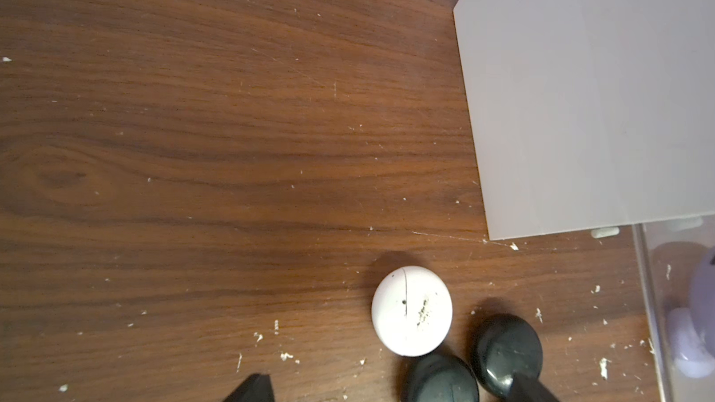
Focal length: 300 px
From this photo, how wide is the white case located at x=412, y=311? 4.8 centimetres
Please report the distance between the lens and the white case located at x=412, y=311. 17.2 centimetres
